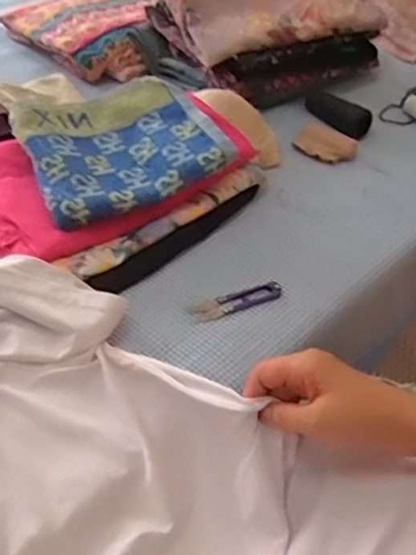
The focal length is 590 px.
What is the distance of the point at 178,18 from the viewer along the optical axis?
859 millimetres

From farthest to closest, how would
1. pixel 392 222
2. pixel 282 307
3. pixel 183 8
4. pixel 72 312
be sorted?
pixel 183 8 > pixel 392 222 > pixel 282 307 > pixel 72 312

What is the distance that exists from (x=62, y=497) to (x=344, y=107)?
25.06 inches

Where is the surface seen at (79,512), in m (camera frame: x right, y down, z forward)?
(-0.096, 0.176, 0.449)

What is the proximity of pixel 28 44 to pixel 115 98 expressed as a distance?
0.36 meters

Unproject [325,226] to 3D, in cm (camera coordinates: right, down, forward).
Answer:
(14.1, -6.1, 70.5)

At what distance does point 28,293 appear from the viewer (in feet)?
1.81

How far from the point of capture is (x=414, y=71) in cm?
97.6

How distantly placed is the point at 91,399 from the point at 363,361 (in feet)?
1.21

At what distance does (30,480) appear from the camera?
0.46m

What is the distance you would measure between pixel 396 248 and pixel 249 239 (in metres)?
0.17

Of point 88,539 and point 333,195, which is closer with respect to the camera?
point 88,539

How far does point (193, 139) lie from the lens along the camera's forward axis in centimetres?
67.4

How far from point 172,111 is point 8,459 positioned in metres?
0.43

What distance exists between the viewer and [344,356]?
70.1 centimetres

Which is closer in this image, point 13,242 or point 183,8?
point 13,242

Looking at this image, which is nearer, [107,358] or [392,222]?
[107,358]

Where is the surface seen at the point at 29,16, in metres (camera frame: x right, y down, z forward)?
(-0.293, -0.431, 0.976)

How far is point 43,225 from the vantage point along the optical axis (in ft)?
1.98

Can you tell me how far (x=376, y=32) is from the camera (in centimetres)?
90.2

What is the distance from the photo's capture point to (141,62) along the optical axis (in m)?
0.92

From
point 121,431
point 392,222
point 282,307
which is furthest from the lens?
point 392,222

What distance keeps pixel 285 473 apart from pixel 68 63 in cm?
70.9
